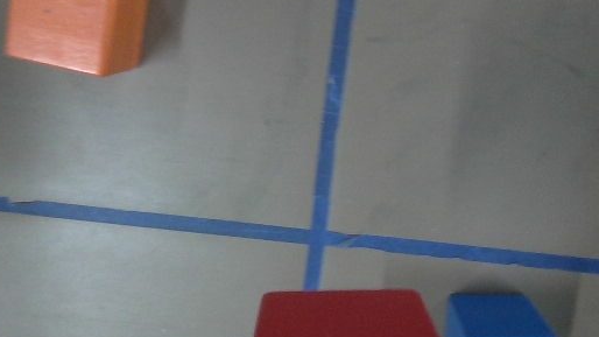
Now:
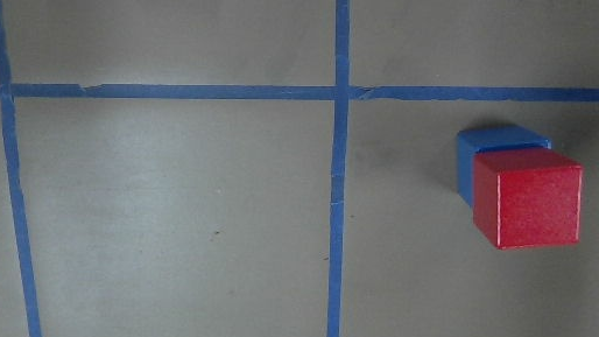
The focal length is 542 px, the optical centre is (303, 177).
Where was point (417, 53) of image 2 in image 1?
[412, 202]
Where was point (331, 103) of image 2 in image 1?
[304, 247]
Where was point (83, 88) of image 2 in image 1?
[12, 202]
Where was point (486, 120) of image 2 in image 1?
[486, 284]
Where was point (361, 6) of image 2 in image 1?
[350, 143]
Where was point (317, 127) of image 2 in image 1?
[286, 272]
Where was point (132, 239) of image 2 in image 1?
out of view
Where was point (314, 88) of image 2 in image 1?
[285, 228]
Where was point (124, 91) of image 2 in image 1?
[60, 210]
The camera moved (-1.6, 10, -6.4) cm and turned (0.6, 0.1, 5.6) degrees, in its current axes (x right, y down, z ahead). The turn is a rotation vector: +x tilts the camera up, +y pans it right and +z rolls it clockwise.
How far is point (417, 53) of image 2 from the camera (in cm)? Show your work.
In image 1: (412, 202)
Lens distortion: small
Corrected for the turn = (412, 202) rotated by (-0.6, -0.1, -5.6) degrees = (413, 197)
Parallax in y = 197 − 53 = 144 px
Pixels from centre = 197 − 177 = 20 px
Depth = (focal length × move down − pixels from centre × move ahead) ÷ parallax = (542 × 10 − 20 × (-6.4)) ÷ 144 = (5420 − (-128)) ÷ 144 = 5548 ÷ 144 = 38.5 cm
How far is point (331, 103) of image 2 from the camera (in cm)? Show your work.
In image 1: (304, 247)
Lens distortion: small
Corrected for the turn = (304, 247) rotated by (-0.6, -0.1, -5.6) degrees = (310, 252)
Parallax in y = 252 − 103 = 149 px
Pixels from centre = 252 − 177 = 75 px
Depth = (focal length × move down − pixels from centre × move ahead) ÷ parallax = (542 × 10 − 75 × (-6.4)) ÷ 149 = (5420 − (-480)) ÷ 149 = 5900 ÷ 149 = 39.6 cm
